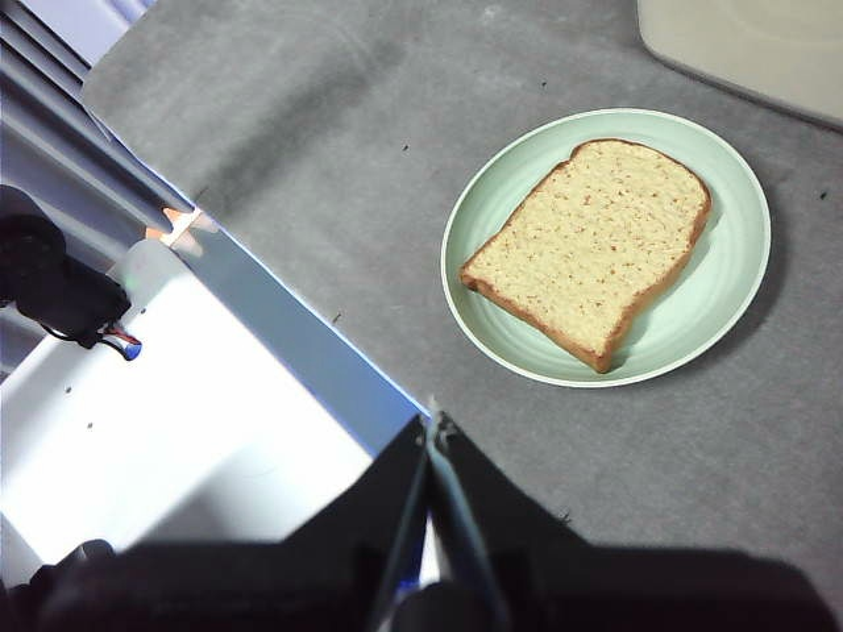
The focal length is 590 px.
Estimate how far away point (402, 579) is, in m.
0.091
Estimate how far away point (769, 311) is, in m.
0.343
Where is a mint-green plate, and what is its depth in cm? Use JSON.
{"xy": [715, 289], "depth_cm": 35.2}
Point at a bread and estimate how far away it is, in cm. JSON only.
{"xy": [601, 236], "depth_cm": 37.3}
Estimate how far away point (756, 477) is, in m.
0.312
